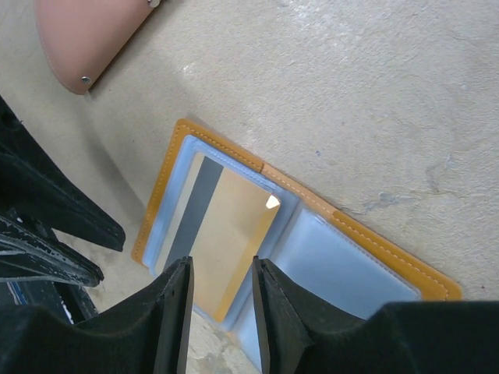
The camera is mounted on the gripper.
How far must the arm move sideways so the gripper is aligned with the pink wallet in centimeters?
8.2 cm left
gripper pushed 7 cm where it points... still short of the card holder at column 231, row 212? Return a boolean.
false
How far is the card holder at column 231, row 212 laterally from where the fingertips are in centimeters?
0.5 cm right
By how much should the gripper move forward to bring its tips level with the pink wallet in centimeters?
about 13.5 cm
